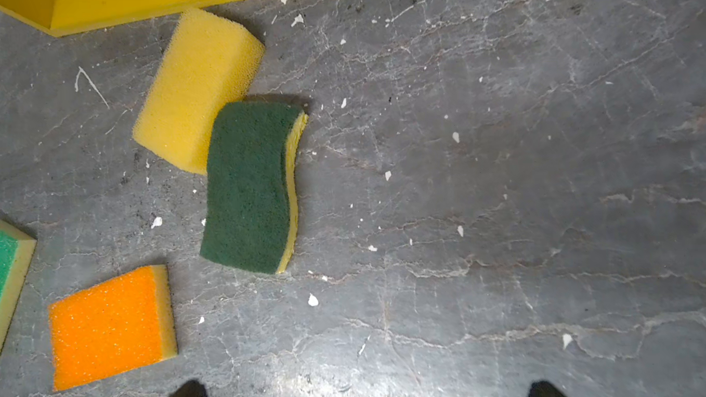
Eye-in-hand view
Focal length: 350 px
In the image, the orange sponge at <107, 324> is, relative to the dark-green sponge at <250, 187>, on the left.
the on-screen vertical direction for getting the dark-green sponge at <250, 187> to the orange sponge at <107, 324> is down
